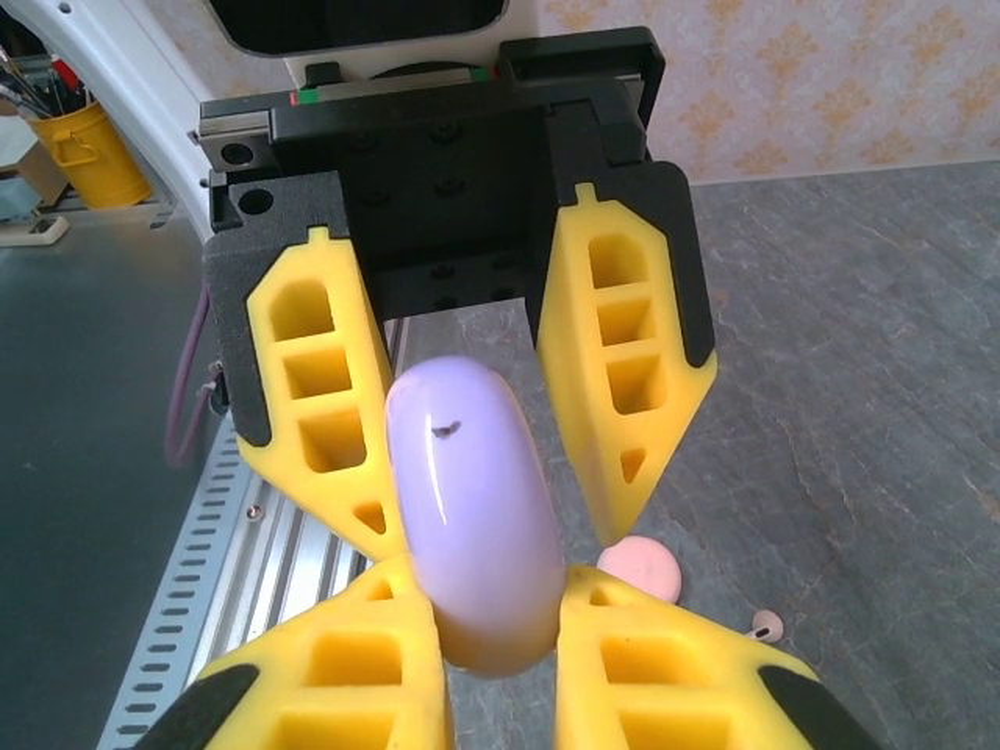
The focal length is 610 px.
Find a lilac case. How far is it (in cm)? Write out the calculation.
Pixel: (471, 500)
Endpoints: (436, 359), (520, 671)
Span in the image = √((520 − 436)² + (671 − 359)²) = 323 px
Actual span ≈ 4.3 cm
Distance from the camera = focal length × actual span / span in the image = 610 × 4.3 / 323 = 8.1 cm
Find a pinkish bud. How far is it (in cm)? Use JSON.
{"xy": [766, 627], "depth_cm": 33.3}
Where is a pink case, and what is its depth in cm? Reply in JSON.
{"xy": [641, 567], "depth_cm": 35.5}
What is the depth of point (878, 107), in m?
0.658
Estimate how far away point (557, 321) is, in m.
0.123
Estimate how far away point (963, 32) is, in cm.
60.3
